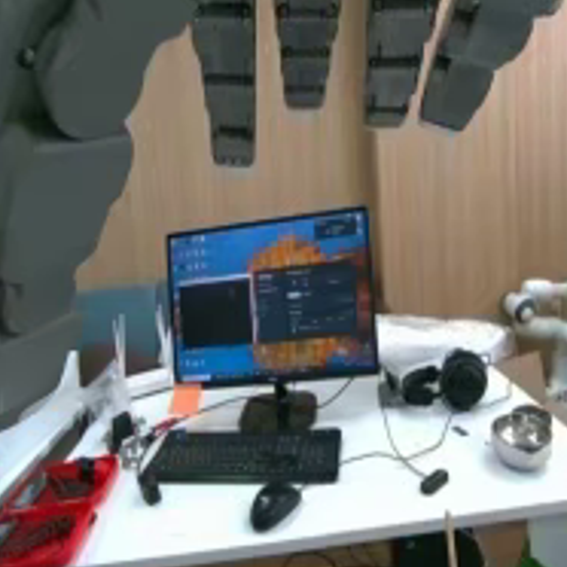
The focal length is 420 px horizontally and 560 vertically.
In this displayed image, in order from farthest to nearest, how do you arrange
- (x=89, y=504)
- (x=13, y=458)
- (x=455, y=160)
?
(x=455, y=160) > (x=13, y=458) > (x=89, y=504)

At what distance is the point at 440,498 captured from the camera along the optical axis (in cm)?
78.4

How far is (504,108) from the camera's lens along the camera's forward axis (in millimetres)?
2539

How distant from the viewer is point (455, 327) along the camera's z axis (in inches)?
47.44

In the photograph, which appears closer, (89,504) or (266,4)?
(89,504)

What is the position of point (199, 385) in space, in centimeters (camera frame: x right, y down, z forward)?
(-22.7, 20.8, 113.8)

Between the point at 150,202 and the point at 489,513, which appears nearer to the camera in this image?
the point at 489,513

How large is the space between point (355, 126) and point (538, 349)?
1572mm

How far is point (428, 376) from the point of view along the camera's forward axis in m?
1.13

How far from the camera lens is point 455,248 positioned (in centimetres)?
258.6

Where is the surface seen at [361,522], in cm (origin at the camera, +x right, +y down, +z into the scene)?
(13.9, 32.2, 75.5)

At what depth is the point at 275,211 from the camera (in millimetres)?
2785

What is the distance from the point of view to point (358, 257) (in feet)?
3.51

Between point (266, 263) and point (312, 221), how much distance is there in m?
0.15

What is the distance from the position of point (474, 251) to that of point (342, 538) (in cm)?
220.1

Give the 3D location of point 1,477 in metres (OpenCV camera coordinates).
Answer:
(-0.692, 0.358, 1.027)

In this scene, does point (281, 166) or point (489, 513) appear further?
point (281, 166)

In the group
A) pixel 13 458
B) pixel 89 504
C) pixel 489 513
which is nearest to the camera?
pixel 489 513

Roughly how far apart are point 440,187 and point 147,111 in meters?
1.91

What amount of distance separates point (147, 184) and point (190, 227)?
354 millimetres

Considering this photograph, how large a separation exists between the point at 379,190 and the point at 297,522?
1999mm

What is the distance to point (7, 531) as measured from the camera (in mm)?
828

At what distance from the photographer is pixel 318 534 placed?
745 mm
